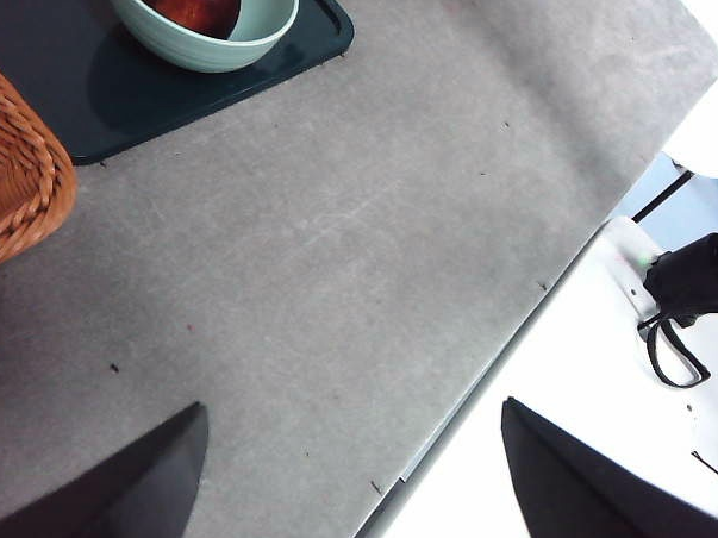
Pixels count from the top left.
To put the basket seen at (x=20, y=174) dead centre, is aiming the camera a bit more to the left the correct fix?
Yes.
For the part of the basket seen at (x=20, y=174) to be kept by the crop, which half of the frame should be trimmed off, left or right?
Right.
